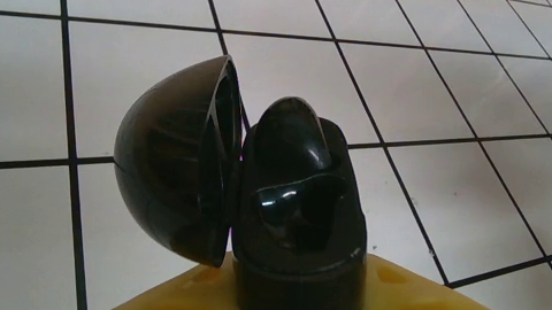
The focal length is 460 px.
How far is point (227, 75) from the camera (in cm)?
8.4
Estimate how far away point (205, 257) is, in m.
0.07
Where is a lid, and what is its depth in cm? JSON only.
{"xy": [178, 138], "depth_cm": 6.6}
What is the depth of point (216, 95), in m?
0.08
